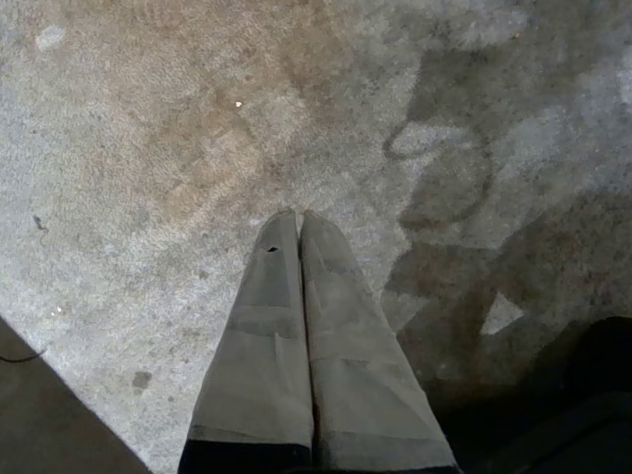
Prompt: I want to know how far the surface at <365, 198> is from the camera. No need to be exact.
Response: Approximately 19 inches.

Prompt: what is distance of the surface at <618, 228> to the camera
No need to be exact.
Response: Looks like 20 inches.

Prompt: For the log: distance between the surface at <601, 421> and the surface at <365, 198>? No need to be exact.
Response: Looks like 10 inches.

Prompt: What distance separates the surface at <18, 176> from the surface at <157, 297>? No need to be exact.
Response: 7 inches

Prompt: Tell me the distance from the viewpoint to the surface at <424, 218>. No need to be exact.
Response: Roughly 19 inches.

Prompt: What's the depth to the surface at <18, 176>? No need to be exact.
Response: Close to 18 inches.

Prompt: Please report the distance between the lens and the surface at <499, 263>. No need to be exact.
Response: About 20 inches.

